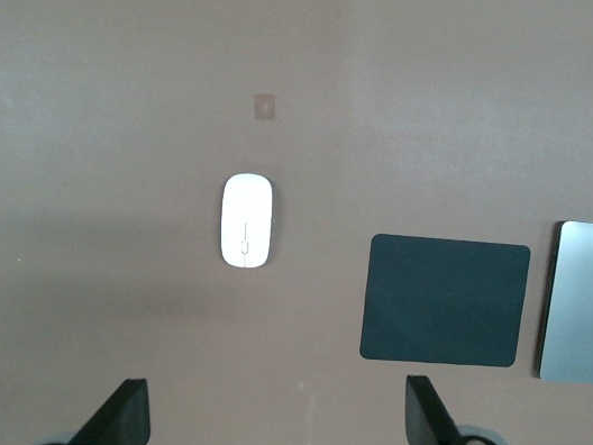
1. Depth order question: does the spot at x=421, y=419 come after the spot at x=398, y=21 going away from the camera?
No
2. Not the pixel distance, the real one: how far is the spot at x=180, y=444 from the spot at x=43, y=432 in centimeters? Just the number.
17.2
3. Where along the depth axis is the spot at x=180, y=444, counting from the camera in centimeters? Just the number.
56.2
4. How far do you reckon the spot at x=374, y=421 is from the spot at x=487, y=238 in centimeters? Just the number.
27.9
5. What's the depth of the spot at x=43, y=432 in this frame in centimeters? Just the number.
55.5
